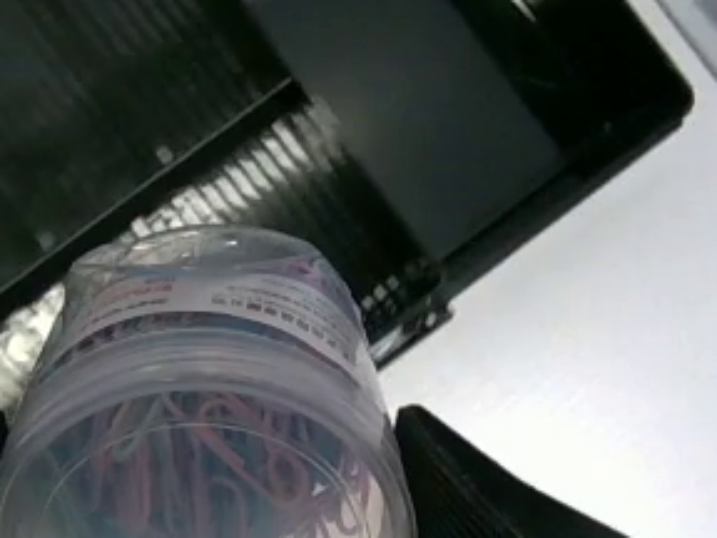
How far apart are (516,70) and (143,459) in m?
0.231

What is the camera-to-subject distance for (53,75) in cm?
30.0

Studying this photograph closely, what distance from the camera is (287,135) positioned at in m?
0.313

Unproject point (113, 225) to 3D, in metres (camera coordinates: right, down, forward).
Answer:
(-0.077, -0.014, 0.301)

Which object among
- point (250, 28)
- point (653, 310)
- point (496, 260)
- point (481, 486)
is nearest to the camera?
point (481, 486)

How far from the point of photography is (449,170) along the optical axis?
1.056ft

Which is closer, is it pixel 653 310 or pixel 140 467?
pixel 140 467

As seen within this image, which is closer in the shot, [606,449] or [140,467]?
[140,467]

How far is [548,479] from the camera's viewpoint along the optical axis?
327 millimetres

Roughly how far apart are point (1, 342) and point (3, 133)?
0.066 meters

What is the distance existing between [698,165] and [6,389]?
0.770 ft

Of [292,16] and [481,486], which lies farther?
[292,16]

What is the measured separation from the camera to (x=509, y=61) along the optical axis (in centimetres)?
32.6

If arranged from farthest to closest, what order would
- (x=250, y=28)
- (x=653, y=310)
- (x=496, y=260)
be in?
(x=653, y=310), (x=250, y=28), (x=496, y=260)

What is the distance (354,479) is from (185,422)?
0.078ft

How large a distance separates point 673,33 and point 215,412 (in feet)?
0.874

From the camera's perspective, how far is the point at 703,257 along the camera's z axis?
0.339 meters

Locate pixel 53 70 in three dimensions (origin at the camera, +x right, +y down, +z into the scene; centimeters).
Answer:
(-9.6, -6.3, 30.0)

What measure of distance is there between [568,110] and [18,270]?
0.601ft

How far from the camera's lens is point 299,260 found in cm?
15.7

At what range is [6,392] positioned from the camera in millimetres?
291

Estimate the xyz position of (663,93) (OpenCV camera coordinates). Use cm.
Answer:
(8.6, -5.0, 29.6)

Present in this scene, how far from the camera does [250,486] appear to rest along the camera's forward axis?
0.427ft
